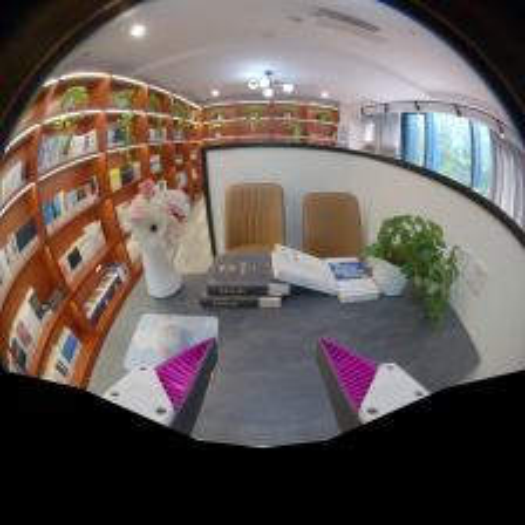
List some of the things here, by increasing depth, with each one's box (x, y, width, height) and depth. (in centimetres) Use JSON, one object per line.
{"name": "pink flower", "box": [138, 178, 17, 21], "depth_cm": 42.0}
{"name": "green potted plant", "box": [361, 216, 98, 107], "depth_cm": 45.1}
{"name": "pink flower", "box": [159, 190, 31, 26], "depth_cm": 45.6}
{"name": "light blue mouse pad", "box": [124, 314, 94, 56], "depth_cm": 47.6}
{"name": "white flower vase", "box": [373, 258, 35, 37], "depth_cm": 56.4}
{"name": "black hardcover book", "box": [199, 293, 82, 14], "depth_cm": 57.4}
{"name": "white flower vase", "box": [143, 244, 40, 54], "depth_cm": 59.2}
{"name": "black hardcover book", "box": [204, 253, 87, 42], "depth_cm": 61.6}
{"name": "brown leather chair", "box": [302, 192, 61, 66], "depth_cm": 118.5}
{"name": "brown leather chair", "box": [225, 183, 61, 70], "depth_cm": 140.0}
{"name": "green potted plant", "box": [211, 108, 16, 12], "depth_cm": 361.1}
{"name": "green potted plant", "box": [316, 110, 17, 12], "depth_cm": 361.4}
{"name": "green potted plant", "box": [281, 105, 14, 15], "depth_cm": 363.3}

